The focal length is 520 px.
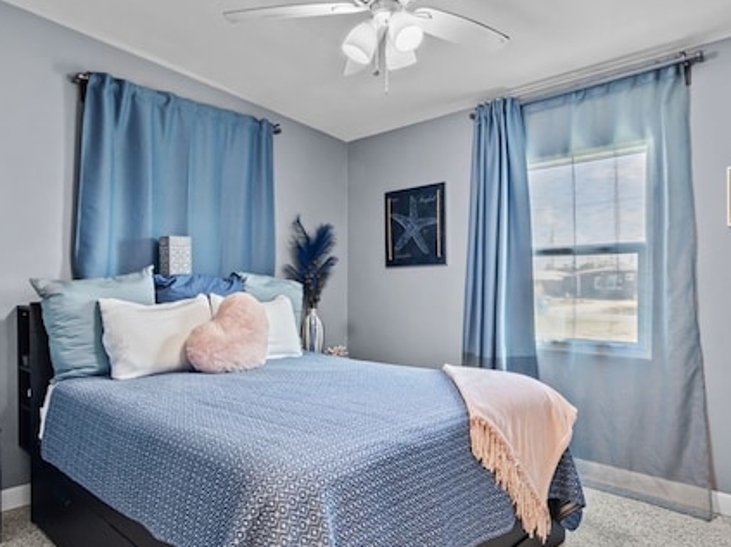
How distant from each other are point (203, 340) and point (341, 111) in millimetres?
2063

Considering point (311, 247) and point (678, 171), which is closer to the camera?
point (678, 171)

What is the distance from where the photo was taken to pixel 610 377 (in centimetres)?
279

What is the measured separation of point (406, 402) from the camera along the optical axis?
1.79 m

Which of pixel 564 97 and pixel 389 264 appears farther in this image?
pixel 389 264

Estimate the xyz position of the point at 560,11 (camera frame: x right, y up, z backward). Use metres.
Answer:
(0.91, 1.21, -2.36)

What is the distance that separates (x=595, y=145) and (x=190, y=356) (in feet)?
8.01

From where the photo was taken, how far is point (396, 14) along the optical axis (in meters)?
1.95

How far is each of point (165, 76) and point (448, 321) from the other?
2393mm

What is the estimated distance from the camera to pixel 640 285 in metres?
2.71

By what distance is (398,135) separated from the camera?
4.02m

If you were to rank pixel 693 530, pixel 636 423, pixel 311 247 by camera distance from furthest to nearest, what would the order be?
pixel 311 247
pixel 636 423
pixel 693 530

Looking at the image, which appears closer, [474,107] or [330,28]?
[330,28]

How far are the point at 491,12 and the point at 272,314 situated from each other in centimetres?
195

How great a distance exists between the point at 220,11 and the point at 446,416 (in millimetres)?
2166

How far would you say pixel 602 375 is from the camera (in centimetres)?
282

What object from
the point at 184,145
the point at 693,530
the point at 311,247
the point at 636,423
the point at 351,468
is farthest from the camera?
the point at 311,247

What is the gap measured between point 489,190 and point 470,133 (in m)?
0.49

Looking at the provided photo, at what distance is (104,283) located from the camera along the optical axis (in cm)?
265

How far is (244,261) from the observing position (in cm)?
361

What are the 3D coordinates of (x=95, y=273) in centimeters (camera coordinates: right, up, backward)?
(-143, 0, -289)

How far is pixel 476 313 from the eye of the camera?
3331 millimetres

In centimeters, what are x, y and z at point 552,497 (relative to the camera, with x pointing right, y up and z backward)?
(76, -91, -203)
